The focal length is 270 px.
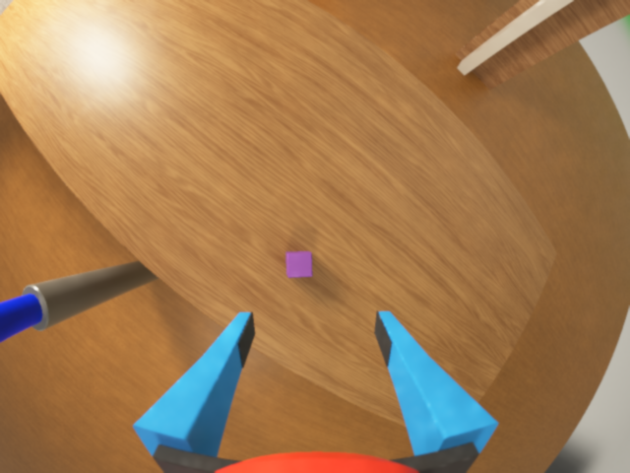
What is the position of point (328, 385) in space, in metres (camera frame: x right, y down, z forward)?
(0.023, 0.257, 0.418)

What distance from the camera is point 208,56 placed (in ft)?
1.230

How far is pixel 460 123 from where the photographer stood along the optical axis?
0.464 metres

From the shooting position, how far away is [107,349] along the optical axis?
2.927 feet

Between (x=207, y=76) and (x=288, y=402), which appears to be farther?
(x=288, y=402)

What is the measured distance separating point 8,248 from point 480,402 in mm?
2885

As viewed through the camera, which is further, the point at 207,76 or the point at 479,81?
the point at 479,81

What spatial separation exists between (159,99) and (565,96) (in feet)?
9.701

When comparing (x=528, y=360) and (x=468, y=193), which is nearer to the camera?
(x=468, y=193)

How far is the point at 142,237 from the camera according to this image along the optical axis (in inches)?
14.28

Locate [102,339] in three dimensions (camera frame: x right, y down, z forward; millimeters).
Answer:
(-947, 459, 888)

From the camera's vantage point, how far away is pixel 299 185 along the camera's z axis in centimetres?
40.7

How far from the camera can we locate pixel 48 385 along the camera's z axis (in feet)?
2.617

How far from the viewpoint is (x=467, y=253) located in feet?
1.528

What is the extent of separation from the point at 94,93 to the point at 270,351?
1.851ft

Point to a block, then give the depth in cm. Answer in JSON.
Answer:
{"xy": [298, 264], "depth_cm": 37.4}

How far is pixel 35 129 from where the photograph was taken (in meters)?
0.306

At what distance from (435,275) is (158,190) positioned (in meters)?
0.487
